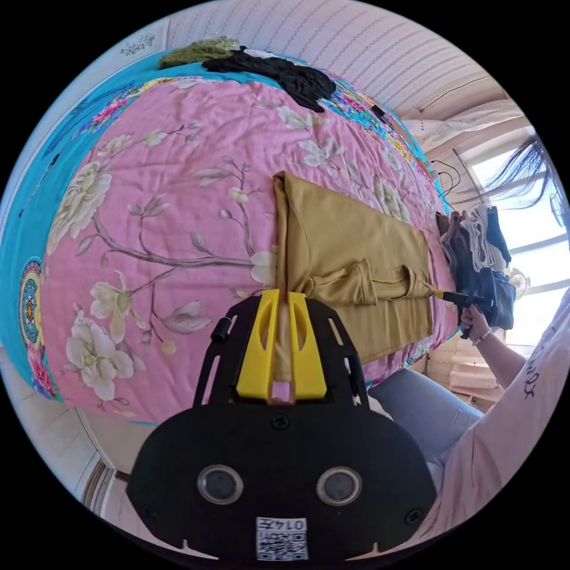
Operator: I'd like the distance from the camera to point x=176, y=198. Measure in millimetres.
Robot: It's 181 millimetres away.
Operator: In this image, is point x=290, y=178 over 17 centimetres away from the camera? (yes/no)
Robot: yes
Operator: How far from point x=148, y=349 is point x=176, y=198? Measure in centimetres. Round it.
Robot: Just about 20 centimetres.
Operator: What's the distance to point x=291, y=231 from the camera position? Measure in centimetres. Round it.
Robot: It's 23 centimetres away.
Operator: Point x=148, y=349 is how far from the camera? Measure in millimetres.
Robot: Its depth is about 155 millimetres.
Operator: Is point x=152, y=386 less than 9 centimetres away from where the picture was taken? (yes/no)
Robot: no
